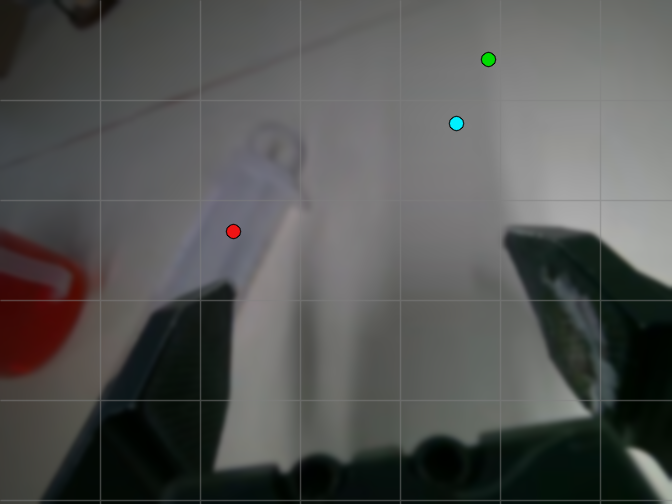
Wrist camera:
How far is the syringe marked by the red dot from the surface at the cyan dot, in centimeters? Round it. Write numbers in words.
twelve centimetres
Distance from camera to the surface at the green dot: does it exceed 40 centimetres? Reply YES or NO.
NO
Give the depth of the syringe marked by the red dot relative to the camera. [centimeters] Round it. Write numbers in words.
twenty centimetres
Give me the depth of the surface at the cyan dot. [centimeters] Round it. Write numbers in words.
nineteen centimetres
